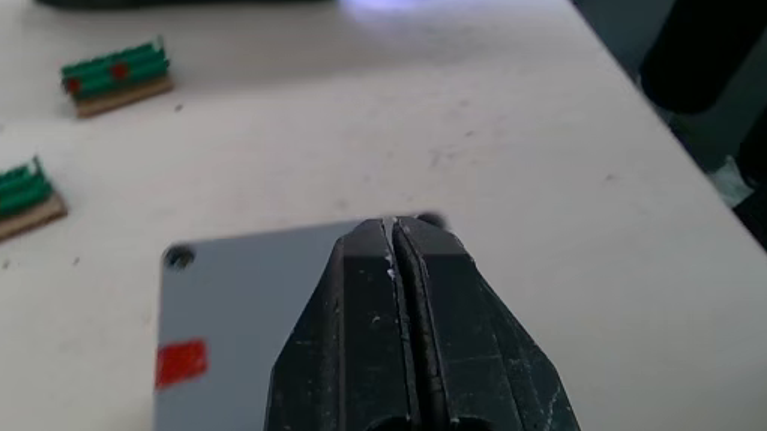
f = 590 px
length (the green connector at (116, 71)) = 5 centimeters
